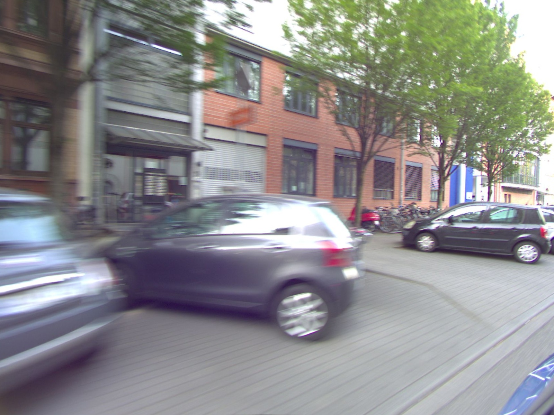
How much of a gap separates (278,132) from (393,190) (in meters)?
10.2

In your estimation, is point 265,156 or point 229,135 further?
point 265,156

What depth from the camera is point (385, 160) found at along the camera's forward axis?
2120cm

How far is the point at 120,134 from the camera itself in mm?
9657

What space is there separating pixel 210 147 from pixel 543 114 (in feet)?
69.9

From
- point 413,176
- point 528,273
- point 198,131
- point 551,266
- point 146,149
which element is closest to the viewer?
point 528,273

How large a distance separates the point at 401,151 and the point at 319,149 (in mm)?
7719

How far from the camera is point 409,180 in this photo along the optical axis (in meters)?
23.1

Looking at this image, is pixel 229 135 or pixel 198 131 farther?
pixel 229 135

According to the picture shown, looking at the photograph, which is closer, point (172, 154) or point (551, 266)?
point (551, 266)

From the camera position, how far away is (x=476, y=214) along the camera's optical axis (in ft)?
32.8

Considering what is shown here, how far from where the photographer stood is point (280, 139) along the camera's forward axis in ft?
50.4

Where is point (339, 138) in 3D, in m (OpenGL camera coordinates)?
(3.25, 3.46, -18.05)

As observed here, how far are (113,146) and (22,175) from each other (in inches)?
105

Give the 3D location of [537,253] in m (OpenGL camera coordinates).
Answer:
(6.86, -1.16, -9.34)

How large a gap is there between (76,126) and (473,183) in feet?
103

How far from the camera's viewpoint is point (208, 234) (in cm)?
398

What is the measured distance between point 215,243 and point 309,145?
13.3 metres

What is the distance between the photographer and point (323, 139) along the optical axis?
1733cm

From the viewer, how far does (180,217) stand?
13.9ft

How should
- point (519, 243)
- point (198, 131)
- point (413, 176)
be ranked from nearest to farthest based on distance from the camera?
point (519, 243)
point (198, 131)
point (413, 176)

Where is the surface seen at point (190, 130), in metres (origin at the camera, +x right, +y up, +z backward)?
(-3.27, 2.78, -12.73)

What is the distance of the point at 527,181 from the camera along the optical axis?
121 ft
